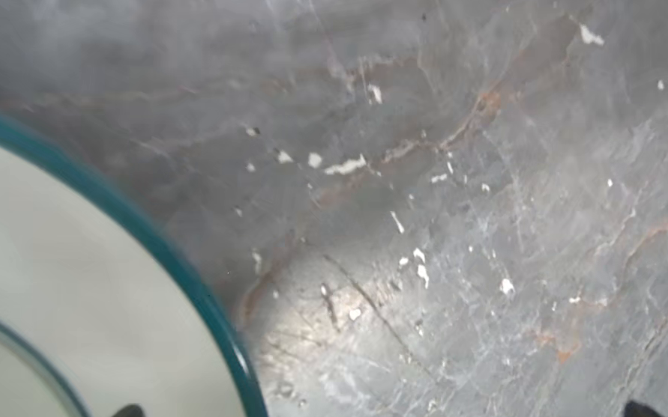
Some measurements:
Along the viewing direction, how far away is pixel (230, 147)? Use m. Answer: I'd estimate 0.13m.
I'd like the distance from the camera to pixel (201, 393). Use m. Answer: 0.12m, roughly.
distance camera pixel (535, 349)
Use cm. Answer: Estimated at 19cm.
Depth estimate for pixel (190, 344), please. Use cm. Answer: It's 12cm away.
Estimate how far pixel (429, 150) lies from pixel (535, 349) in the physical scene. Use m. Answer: 0.09m
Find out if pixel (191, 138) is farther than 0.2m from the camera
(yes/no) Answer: No.
